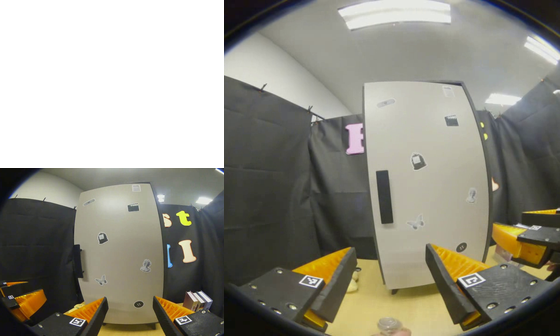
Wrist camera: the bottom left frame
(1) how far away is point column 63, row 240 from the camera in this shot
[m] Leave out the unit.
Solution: 0.818
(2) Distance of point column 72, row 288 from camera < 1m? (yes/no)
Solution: Yes.
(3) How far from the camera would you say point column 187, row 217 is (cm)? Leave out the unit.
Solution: 89.9
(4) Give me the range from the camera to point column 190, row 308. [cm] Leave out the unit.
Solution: 28.1
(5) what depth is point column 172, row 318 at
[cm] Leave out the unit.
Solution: 6.0
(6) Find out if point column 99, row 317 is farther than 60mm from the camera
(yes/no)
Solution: Yes.
